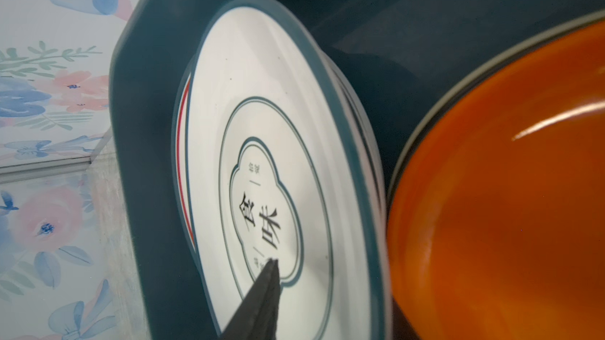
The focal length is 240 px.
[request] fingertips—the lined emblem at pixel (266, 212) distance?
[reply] 0.051 m.
